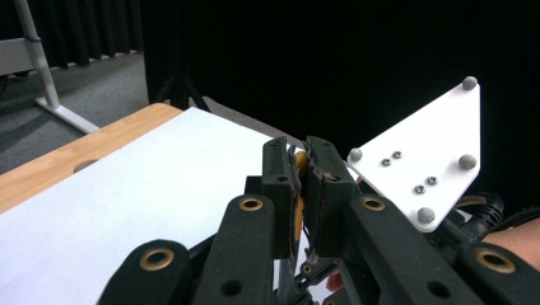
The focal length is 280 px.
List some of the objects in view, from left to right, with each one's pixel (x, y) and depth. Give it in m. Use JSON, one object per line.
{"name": "white metal stand", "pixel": [27, 52], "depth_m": 1.368}
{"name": "black curtain", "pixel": [78, 32], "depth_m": 1.927}
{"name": "black curtain", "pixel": [343, 73], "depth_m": 1.061}
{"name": "white triangular marker plate", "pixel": [413, 164], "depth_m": 0.134}

